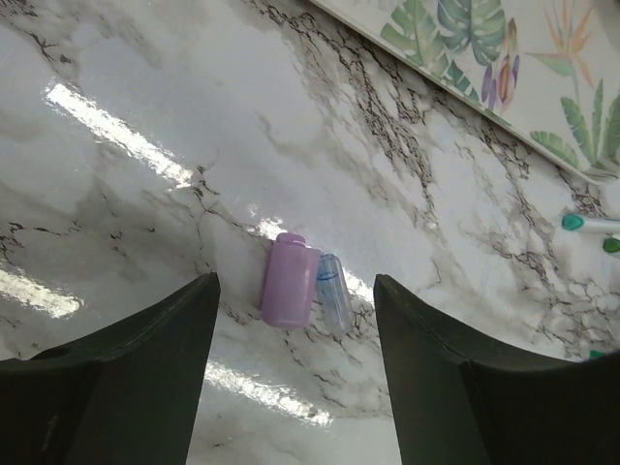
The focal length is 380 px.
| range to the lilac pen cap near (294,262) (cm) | 18.0 |
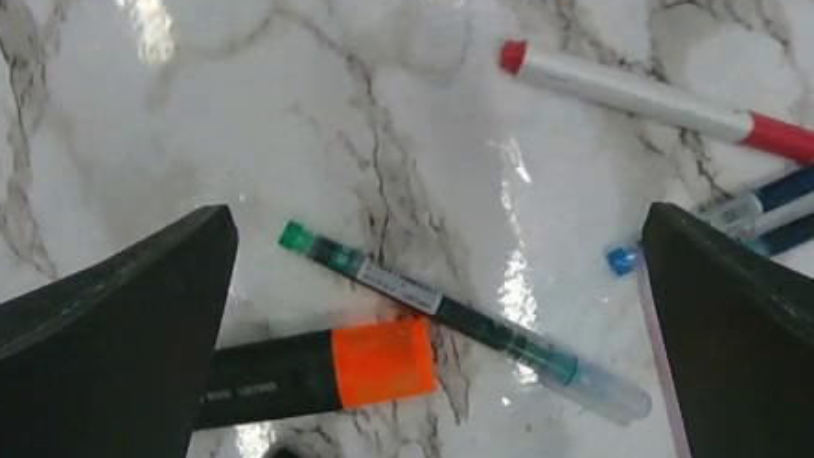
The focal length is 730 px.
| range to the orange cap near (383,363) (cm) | 23.9 |
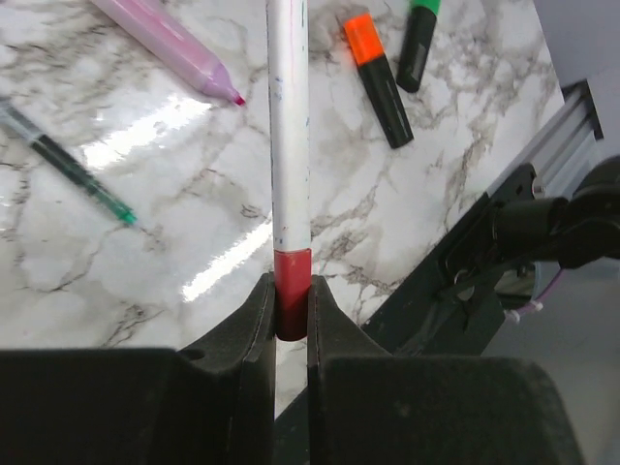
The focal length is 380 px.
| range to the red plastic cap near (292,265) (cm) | 11.7 |
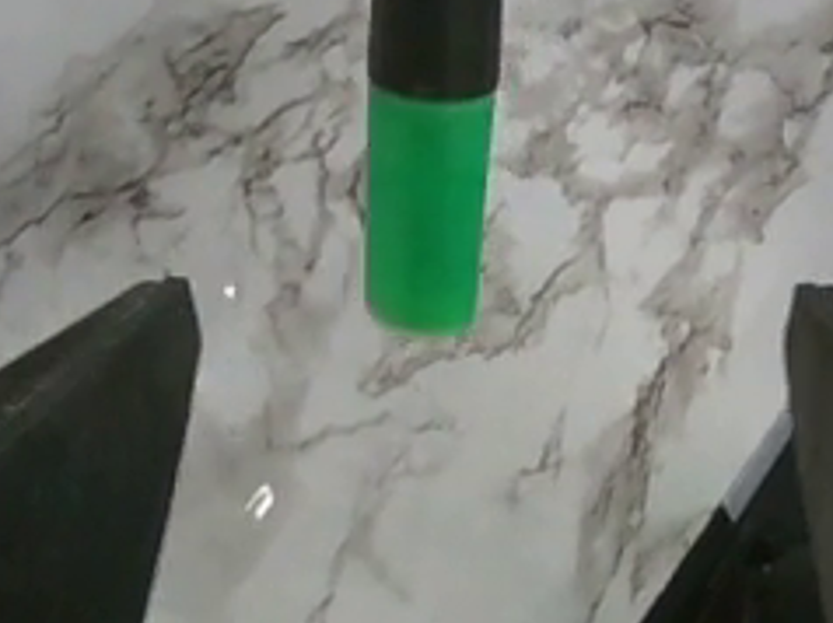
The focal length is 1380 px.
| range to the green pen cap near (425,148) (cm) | 16.8 |
